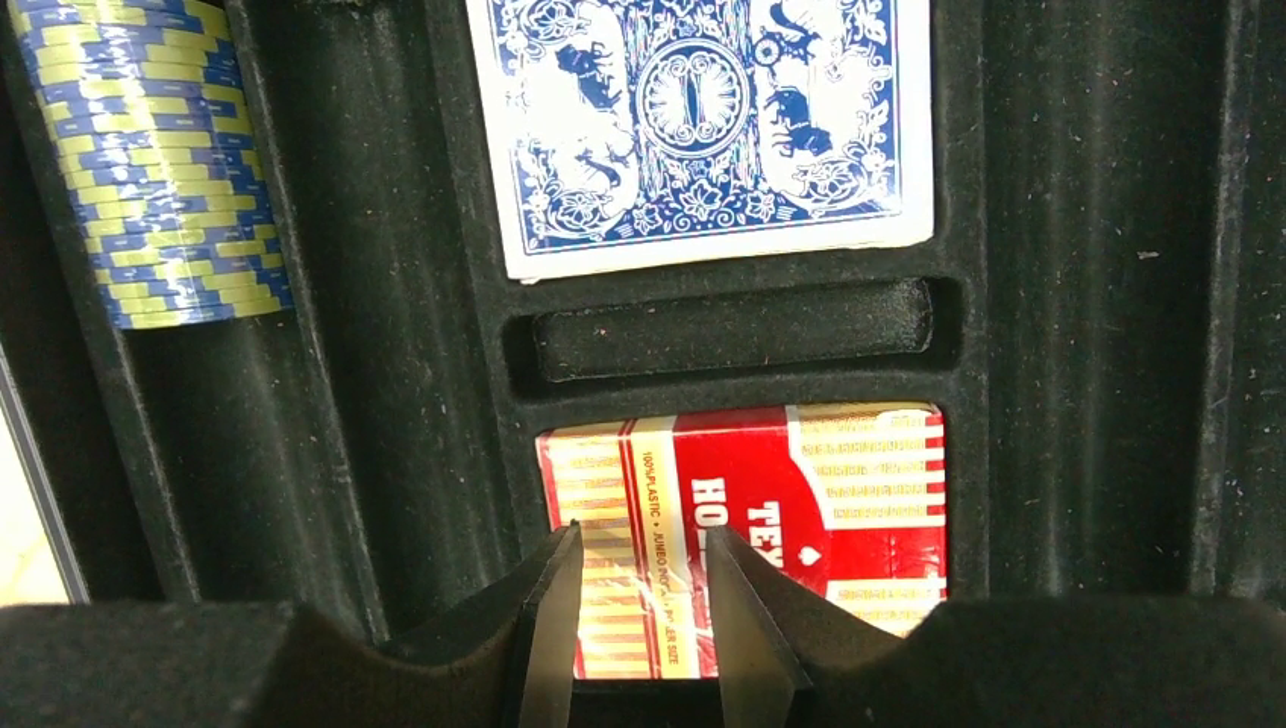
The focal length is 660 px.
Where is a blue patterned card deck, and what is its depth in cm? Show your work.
Location: (707, 125)
Endpoints: (488, 140), (930, 130)
Size in the image = √((930 - 488)² + (140 - 130)²) = 442 px
Actual size ≈ 8.9 cm
Depth = focal length · actual size / size in the image = 660 · 8.9 / 442 = 13.3 cm
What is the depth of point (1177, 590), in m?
0.144
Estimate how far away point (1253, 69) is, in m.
0.119
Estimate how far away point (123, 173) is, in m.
0.133
